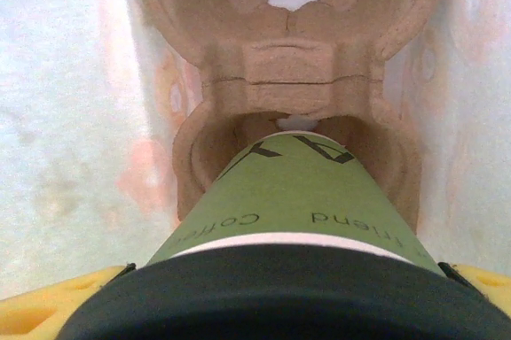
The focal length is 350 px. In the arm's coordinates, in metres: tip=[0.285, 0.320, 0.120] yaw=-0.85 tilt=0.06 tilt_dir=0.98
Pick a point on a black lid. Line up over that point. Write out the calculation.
Black lid: pixel (272, 304)
Where the gripper would land: (286, 140)
Offset right in the image ≈ -0.001 m
Offset up in the image ≈ 0.028 m, after correcting for the viewing angle (in raw pixels, the point is below the landing spot)
Image right, in the arm's axes = (cos(yaw), sin(yaw)) = (cos(-0.85), sin(-0.85)) = (0.660, -0.751)
Image up, in the arm's axes = (-sin(yaw), cos(yaw)) = (0.751, 0.660)
Move = offset right · image right + offset up · image up = -0.001 · (0.660, -0.751) + 0.028 · (0.751, 0.660) = (0.020, 0.019) m
Target = tip + move = (0.285, 0.320) + (0.020, 0.019) = (0.305, 0.339) m
Distance to move = √(0.020² + 0.019²) = 0.028 m
Lined up before the move (within 0.02 m)? 0.028 ≥ 0.02, so no
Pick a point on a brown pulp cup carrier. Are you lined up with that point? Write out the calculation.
Brown pulp cup carrier: pixel (271, 62)
Where the gripper would land: (286, 140)
Offset right in the image ≈ -0.005 m
Offset up in the image ≈ 0.049 m
Image right, in the arm's axes = (cos(yaw), sin(yaw)) = (cos(-0.85), sin(-0.85)) = (0.660, -0.751)
Image up, in the arm's axes = (-sin(yaw), cos(yaw)) = (0.751, 0.660)
Move = offset right · image right + offset up · image up = -0.005 · (0.660, -0.751) + 0.049 · (0.751, 0.660) = (0.033, 0.036) m
Target = tip + move = (0.285, 0.320) + (0.033, 0.036) = (0.318, 0.356) m
Distance to move = √(0.033² + 0.036²) = 0.049 m
Lined up (within 0.02 m)? 0.049 ≥ 0.02, so no
